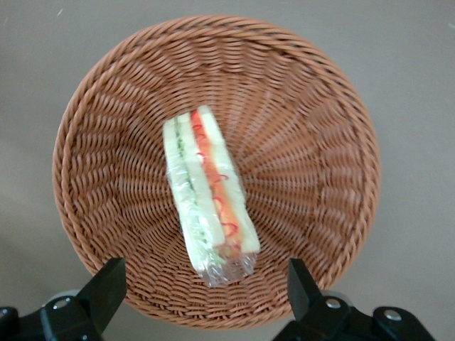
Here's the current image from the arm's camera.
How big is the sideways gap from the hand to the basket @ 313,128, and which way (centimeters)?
right 9.6 centimeters
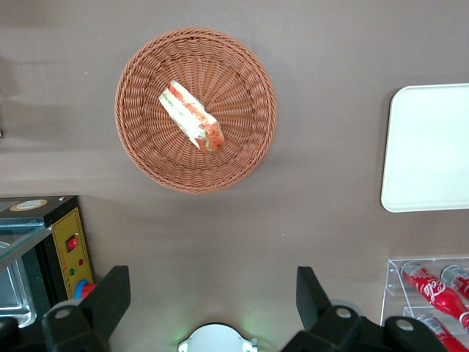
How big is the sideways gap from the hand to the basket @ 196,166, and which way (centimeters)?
left 6.8 centimeters
